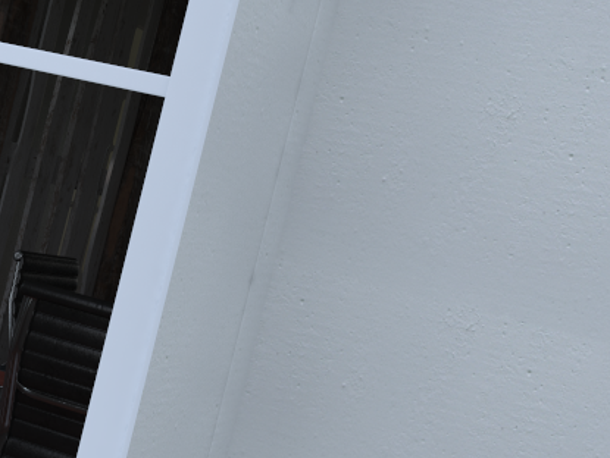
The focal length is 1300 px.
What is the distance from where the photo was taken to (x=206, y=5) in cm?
135

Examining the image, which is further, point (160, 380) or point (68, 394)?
point (68, 394)

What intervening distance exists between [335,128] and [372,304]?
0.64ft

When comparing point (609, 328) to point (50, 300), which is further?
point (50, 300)

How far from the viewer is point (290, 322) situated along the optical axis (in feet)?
4.65

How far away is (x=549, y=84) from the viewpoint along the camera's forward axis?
1.35m

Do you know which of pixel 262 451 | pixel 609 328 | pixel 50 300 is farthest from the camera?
pixel 50 300

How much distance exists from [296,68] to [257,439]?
40 centimetres

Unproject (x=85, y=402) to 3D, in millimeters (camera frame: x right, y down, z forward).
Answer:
(-557, 443, 3285)

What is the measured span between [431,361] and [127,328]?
1.05 ft

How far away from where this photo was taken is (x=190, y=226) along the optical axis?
1.19m

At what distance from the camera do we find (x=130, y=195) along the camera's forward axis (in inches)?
228

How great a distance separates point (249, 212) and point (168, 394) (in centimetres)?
21

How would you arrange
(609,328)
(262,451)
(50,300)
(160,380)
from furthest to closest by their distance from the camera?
(50,300), (262,451), (609,328), (160,380)

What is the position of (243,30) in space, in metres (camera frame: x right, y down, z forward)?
(-0.06, -0.18, 1.21)

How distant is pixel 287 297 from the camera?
1421mm

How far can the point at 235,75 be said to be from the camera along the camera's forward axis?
1.21 metres

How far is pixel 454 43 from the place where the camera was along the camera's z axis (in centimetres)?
139

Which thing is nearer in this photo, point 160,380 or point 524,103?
point 160,380

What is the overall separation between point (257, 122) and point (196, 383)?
0.88 ft

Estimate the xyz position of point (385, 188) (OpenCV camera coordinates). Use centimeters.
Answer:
(9, -4, 140)

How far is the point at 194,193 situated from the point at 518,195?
36 cm

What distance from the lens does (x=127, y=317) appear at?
1345 mm
